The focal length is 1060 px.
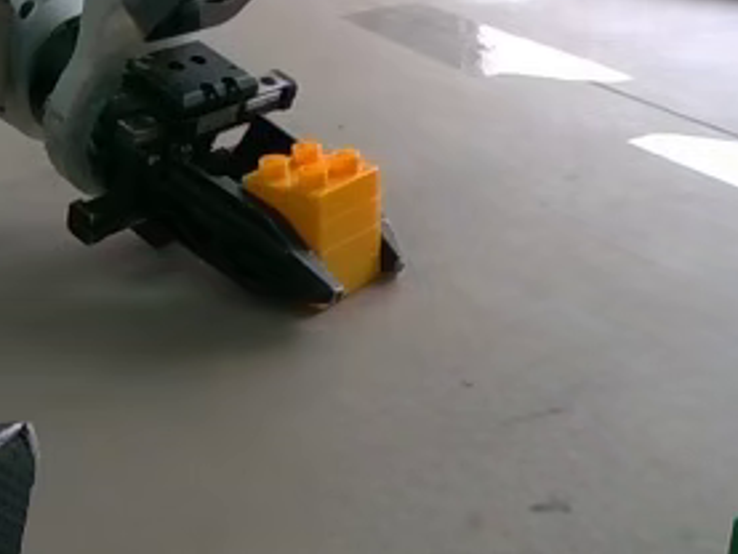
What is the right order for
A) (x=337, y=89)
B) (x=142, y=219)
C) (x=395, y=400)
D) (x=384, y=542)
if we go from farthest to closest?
1. (x=337, y=89)
2. (x=142, y=219)
3. (x=395, y=400)
4. (x=384, y=542)

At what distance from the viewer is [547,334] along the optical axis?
1.039 feet

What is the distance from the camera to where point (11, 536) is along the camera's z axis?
0.093m

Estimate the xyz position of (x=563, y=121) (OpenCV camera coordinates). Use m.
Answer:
(0.086, -0.069, 0.482)

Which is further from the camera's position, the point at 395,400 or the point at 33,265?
the point at 33,265

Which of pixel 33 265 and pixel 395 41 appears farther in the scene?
pixel 395 41

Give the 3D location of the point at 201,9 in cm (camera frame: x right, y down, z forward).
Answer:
(-5.2, -8.2, 32.6)

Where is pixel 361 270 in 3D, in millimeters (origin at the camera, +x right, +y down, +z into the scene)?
(-3, -2, 348)

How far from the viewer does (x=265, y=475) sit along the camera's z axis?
0.262 metres

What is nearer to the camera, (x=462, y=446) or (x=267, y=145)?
(x=462, y=446)

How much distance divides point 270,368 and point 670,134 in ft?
0.782

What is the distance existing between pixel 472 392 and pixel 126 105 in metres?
0.148

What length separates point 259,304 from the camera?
343 millimetres

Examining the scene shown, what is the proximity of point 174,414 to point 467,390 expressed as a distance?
0.266 ft

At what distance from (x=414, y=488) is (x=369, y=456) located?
0.017 meters

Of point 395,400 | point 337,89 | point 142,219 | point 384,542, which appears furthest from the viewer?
point 337,89

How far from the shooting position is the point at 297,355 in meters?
0.314

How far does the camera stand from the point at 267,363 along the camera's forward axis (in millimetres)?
310

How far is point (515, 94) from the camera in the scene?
0.520 m

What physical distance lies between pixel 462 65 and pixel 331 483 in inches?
13.84

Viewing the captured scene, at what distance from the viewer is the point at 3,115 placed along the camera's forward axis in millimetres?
393

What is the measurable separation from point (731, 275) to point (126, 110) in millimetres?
202

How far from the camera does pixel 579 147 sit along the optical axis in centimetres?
45.4
